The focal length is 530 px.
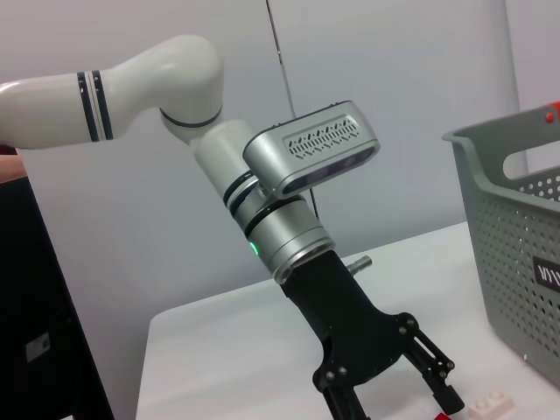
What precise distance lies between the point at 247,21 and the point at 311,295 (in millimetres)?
516

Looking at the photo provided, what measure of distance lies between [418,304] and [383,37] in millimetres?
414

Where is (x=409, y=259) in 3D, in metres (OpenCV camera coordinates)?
(0.177, 0.068, 0.753)

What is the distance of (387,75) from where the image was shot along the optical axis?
0.813 m

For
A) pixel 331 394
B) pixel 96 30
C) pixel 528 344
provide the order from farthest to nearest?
1. pixel 96 30
2. pixel 528 344
3. pixel 331 394

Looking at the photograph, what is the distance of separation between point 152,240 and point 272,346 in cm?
29.8

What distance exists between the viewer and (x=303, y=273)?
15.69 inches

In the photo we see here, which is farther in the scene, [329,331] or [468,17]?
[468,17]

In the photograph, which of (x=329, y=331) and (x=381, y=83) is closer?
(x=329, y=331)

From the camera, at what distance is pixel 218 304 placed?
76.1 centimetres

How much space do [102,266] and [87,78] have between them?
0.412m

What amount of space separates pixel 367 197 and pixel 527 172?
253mm

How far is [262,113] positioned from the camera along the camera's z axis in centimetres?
80.4

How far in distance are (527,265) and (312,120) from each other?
0.191 meters

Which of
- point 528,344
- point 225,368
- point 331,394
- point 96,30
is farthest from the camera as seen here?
point 96,30

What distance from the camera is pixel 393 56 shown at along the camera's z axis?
0.806m

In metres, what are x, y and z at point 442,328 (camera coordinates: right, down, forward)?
(0.161, 0.119, 0.545)

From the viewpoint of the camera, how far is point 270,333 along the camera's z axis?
0.632 meters

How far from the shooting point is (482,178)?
0.422 meters

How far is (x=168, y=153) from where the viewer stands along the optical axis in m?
0.784

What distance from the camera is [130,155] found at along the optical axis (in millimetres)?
775

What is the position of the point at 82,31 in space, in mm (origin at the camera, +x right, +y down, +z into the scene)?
(-279, -248, 738)
